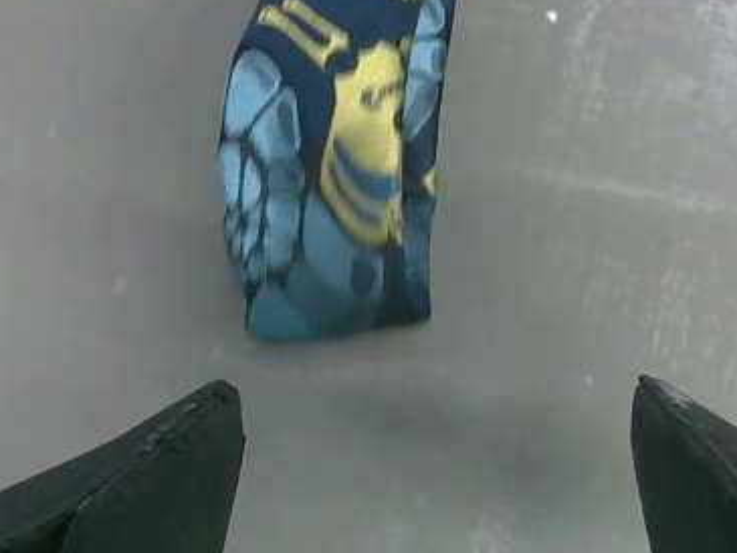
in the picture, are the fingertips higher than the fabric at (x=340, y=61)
no
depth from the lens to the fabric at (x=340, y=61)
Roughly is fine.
136 mm
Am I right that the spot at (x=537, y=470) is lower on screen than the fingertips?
yes
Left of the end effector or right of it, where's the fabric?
left
